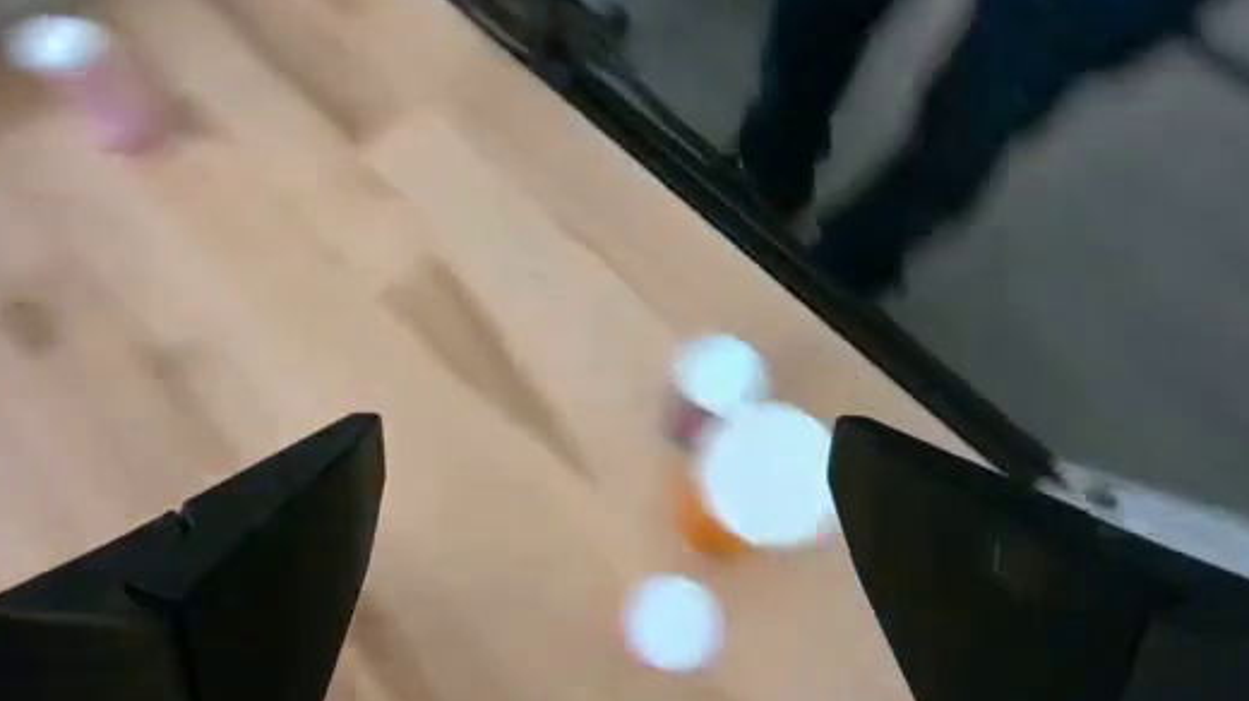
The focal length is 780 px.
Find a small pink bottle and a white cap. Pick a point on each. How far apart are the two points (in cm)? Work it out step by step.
Small pink bottle: at (58, 46), depth ~ 31.1 cm
White cap: at (765, 454), depth ~ 24.6 cm
Offset across the image ~ 30.7 cm
Depth offset = 31.1 - 24.6 = 6.5 cm
Distance = sqrt(offset across the image**2 + depth offset**2) = sqrt(30.7**2 + 6.5**2) = 31.4 cm
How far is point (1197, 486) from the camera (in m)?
1.094
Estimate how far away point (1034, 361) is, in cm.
116.8
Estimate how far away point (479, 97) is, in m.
0.390
